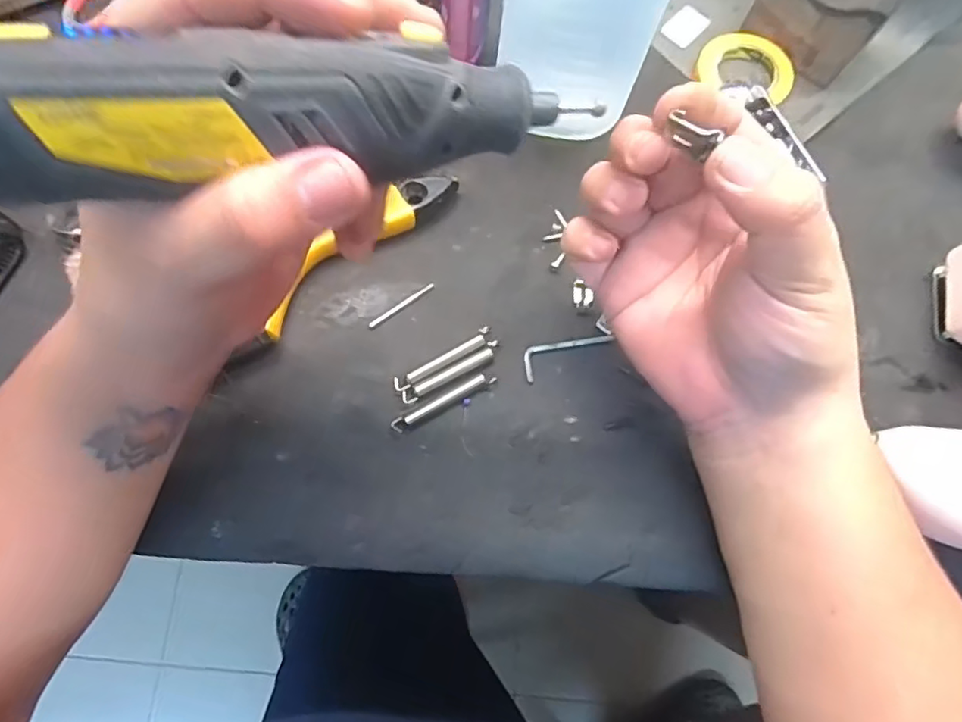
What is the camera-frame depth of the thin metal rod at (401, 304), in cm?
33.7
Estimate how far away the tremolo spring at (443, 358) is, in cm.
32.7
